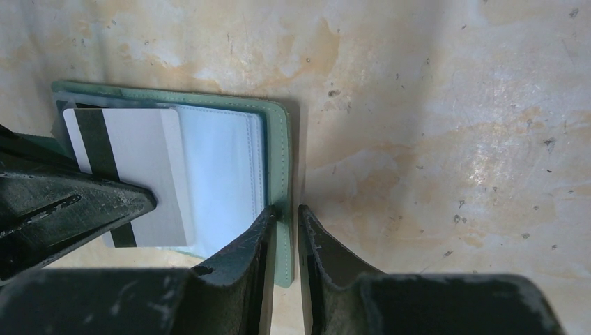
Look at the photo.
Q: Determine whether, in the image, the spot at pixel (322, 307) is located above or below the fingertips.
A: below
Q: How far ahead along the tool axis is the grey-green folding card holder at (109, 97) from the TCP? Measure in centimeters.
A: 5.5 cm
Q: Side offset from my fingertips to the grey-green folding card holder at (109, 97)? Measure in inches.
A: left by 3.8 in
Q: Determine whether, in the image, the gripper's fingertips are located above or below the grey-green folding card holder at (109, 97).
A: below
